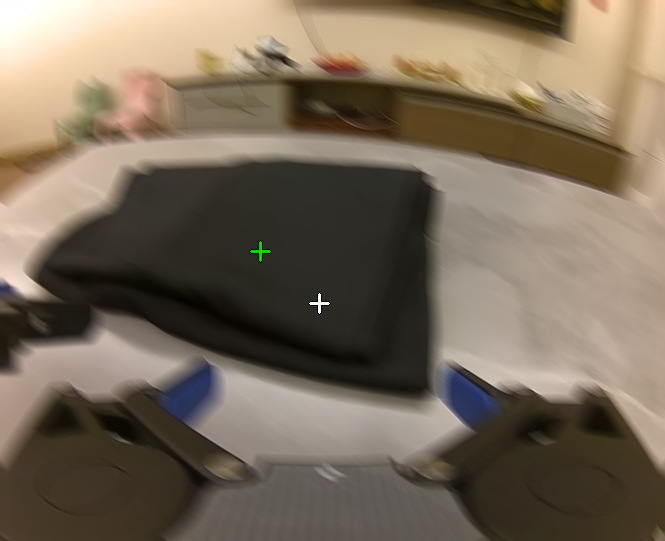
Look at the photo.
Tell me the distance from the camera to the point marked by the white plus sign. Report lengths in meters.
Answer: ~0.23 m
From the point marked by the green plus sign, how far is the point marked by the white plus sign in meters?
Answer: ~0.07 m
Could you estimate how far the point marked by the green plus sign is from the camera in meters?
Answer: ~0.26 m
